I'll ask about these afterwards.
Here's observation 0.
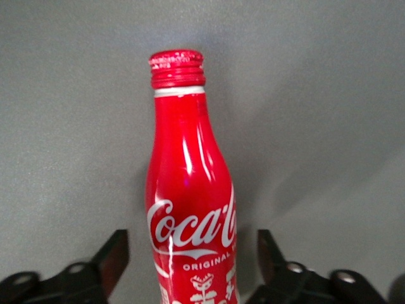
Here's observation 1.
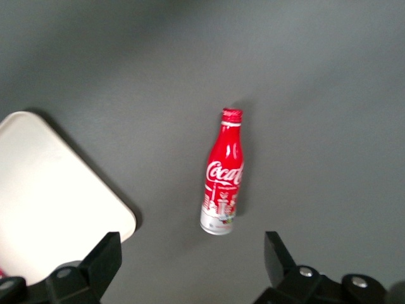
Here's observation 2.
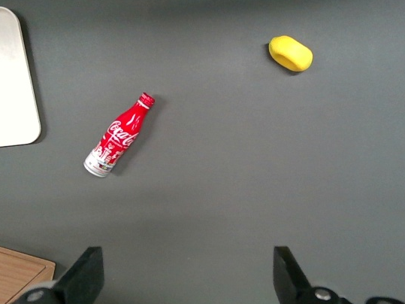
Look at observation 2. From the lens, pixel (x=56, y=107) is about 23.3 inches away.
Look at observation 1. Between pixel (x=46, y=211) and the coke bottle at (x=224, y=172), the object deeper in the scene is pixel (x=46, y=211).
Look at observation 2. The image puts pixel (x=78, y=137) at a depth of 23.6 inches.
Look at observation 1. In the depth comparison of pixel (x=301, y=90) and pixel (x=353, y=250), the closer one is pixel (x=301, y=90).
